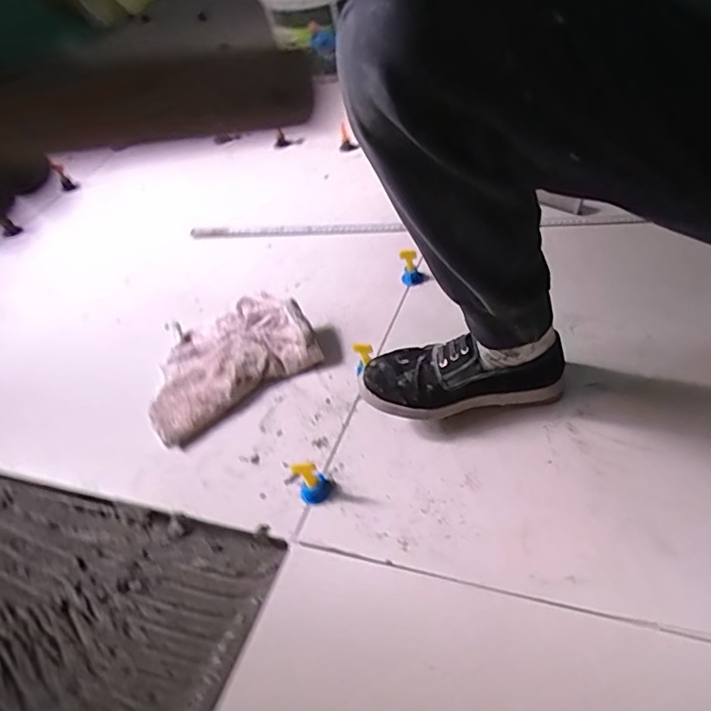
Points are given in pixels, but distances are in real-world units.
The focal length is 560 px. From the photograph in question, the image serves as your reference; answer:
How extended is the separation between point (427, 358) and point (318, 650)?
0.303 metres

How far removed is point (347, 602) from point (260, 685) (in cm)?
9.5

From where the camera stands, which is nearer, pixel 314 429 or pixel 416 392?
pixel 416 392

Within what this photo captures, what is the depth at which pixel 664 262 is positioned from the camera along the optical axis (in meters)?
0.674

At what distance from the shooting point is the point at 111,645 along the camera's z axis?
23.10 inches

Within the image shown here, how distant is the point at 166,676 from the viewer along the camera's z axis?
549mm

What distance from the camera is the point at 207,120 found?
8.74 inches

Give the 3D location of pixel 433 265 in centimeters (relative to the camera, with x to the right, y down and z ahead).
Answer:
(7.3, -8.0, 49.2)

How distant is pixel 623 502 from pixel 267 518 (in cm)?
37.5

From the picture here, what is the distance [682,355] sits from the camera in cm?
66.6

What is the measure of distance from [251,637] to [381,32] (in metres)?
0.507

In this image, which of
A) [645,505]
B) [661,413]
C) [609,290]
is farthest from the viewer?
[609,290]

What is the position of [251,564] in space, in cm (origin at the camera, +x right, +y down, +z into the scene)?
(-10.1, 21.5, 61.4)

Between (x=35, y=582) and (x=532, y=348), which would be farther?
(x=35, y=582)

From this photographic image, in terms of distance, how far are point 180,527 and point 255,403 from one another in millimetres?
161

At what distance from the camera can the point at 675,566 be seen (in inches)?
19.33

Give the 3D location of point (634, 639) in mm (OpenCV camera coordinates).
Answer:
(245, 249, 463)

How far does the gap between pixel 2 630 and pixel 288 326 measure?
42.2cm

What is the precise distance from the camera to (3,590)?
2.159 ft

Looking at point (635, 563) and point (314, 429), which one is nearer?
point (635, 563)

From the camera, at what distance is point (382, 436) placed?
664 millimetres

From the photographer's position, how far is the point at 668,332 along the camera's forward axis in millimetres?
675

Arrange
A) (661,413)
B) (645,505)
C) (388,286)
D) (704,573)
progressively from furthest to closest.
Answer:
(388,286) > (661,413) > (645,505) > (704,573)
